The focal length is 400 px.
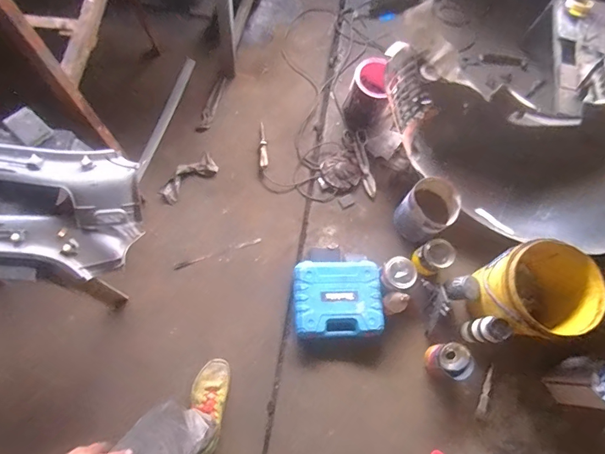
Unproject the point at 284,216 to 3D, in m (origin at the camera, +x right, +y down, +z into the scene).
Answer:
(-0.063, -0.038, 1.408)

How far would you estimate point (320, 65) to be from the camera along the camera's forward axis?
5.246ft

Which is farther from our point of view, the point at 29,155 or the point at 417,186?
the point at 417,186

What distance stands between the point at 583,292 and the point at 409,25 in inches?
44.29

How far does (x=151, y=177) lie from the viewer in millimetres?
1362

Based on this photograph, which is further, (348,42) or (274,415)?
(348,42)

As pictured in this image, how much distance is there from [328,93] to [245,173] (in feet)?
1.574

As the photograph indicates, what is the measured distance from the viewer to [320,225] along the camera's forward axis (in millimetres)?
1421

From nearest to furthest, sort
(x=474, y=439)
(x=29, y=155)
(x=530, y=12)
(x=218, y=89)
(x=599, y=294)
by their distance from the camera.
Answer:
(x=29, y=155), (x=599, y=294), (x=474, y=439), (x=218, y=89), (x=530, y=12)

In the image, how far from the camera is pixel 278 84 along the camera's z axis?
1.552 meters

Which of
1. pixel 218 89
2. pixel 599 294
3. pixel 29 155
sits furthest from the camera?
pixel 218 89

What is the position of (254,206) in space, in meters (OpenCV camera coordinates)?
(-0.172, -0.071, 1.395)

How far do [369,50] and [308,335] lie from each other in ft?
3.684

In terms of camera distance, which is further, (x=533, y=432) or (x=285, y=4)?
(x=285, y=4)

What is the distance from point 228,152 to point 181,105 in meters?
0.252

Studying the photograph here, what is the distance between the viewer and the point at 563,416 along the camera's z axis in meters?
1.310

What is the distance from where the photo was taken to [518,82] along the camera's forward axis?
1.622m

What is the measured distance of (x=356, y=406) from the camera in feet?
4.121

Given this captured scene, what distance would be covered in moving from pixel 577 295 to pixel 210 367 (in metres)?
1.100

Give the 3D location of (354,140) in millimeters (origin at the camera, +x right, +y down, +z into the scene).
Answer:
(197, -329, 1513)

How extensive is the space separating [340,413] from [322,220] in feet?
2.080

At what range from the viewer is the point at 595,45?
1.413m

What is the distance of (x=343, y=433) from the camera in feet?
4.036
